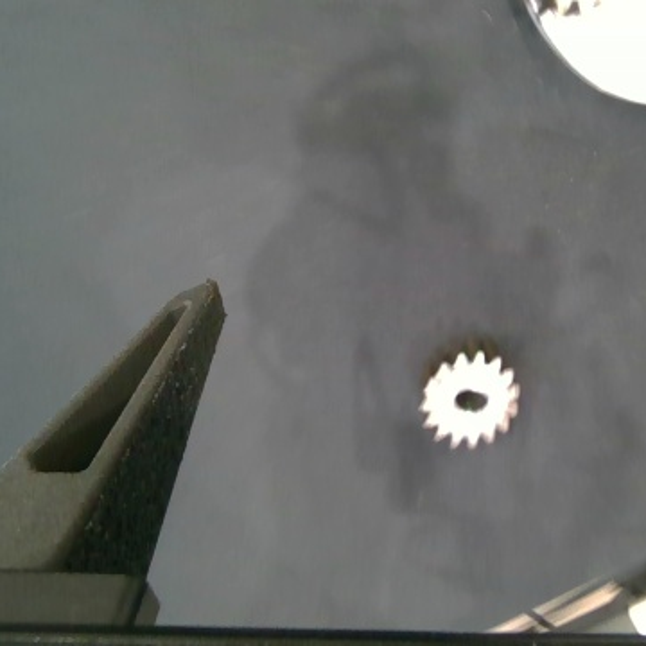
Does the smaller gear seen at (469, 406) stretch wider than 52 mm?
No.

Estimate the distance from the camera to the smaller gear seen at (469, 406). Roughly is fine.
254 mm.

